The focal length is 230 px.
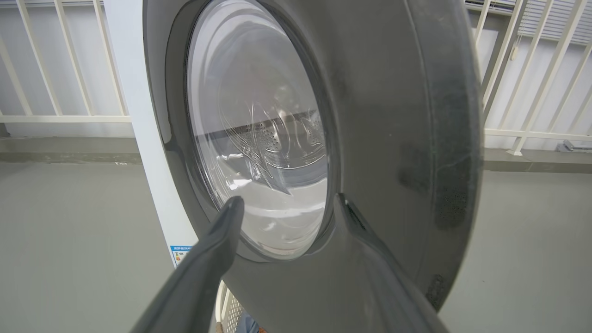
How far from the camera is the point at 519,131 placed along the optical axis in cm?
136.7

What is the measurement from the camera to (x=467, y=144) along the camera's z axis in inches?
3.04

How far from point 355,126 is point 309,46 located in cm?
4.8

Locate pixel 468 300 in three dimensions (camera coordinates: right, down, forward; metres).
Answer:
(0.466, 0.375, 0.592)

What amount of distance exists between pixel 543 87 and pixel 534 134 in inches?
11.54

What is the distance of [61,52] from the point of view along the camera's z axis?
105.5cm

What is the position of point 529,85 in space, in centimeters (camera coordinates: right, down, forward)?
(136.1, -44.4, 125.3)

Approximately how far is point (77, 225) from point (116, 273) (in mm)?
333

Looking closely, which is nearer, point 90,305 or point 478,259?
point 90,305

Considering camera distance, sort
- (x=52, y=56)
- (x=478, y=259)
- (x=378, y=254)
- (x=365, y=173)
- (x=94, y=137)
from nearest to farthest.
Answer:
(x=378, y=254) → (x=365, y=173) → (x=478, y=259) → (x=52, y=56) → (x=94, y=137)

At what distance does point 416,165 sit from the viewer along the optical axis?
0.090 m

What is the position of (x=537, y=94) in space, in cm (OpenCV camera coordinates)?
(142.4, -39.8, 126.5)

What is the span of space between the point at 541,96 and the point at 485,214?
905 millimetres

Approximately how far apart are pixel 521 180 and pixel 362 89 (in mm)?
1698

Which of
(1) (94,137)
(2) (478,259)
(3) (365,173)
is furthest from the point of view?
(1) (94,137)

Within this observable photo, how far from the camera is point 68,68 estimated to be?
109.2cm

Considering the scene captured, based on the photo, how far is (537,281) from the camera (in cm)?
64.2

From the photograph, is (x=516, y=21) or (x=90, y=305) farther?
(x=516, y=21)

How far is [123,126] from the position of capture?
1.315 meters

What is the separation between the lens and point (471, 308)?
569 millimetres

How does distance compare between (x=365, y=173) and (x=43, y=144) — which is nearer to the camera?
(x=365, y=173)

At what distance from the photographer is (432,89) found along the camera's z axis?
7.9cm

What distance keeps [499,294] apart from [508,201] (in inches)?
25.17
